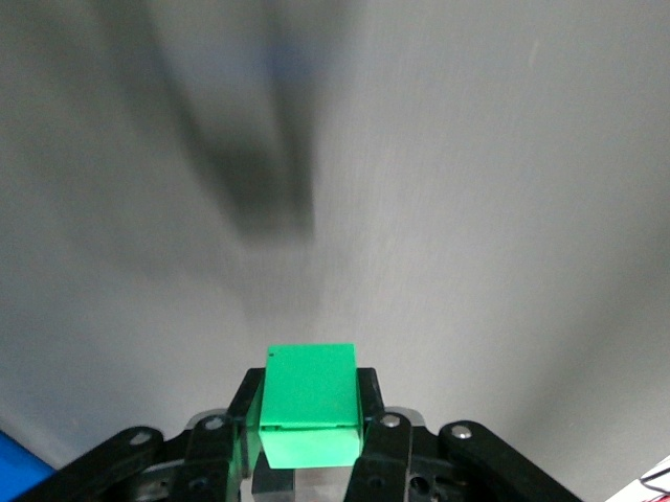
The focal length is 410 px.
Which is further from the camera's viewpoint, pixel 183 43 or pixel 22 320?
pixel 22 320

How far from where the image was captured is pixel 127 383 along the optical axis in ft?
0.90

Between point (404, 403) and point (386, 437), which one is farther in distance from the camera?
point (404, 403)

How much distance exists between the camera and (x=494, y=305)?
0.25 metres

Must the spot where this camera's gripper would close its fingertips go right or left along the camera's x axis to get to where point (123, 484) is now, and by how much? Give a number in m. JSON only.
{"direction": "left", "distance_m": 0.043}

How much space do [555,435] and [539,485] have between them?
1.174ft

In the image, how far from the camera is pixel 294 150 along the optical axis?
17.2 cm

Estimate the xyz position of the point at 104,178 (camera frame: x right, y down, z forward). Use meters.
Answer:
(-0.101, -0.033, 0.174)

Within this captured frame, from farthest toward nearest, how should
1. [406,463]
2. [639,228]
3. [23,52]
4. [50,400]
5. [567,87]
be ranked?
[50,400], [639,228], [567,87], [23,52], [406,463]

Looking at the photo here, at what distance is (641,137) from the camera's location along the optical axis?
0.18 m

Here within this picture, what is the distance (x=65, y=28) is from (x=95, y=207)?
0.07m

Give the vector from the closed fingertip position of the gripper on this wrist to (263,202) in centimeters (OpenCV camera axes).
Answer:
(-2.4, -8.7, 2.4)

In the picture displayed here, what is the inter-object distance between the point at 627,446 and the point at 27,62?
558mm

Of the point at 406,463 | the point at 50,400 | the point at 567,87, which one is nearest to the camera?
the point at 406,463

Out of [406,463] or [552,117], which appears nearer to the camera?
[406,463]

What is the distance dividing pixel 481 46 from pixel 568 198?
9.3 centimetres

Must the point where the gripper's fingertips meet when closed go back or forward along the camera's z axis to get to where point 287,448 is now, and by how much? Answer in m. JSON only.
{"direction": "back", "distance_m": 0.025}

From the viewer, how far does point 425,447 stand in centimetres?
11.3

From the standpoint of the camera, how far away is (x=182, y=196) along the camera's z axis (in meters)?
0.18

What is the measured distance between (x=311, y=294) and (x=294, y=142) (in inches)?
3.62

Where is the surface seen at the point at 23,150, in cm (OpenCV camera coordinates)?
(-12.8, -4.3, 16.3)

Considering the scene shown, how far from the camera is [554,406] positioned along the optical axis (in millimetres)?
344

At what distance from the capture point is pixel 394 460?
0.310ft

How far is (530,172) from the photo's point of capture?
0.19 metres

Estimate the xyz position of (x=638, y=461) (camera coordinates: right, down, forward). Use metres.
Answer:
(0.331, 0.228, 0.445)

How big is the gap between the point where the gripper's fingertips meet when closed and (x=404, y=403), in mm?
177

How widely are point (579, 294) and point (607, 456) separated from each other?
0.30 m
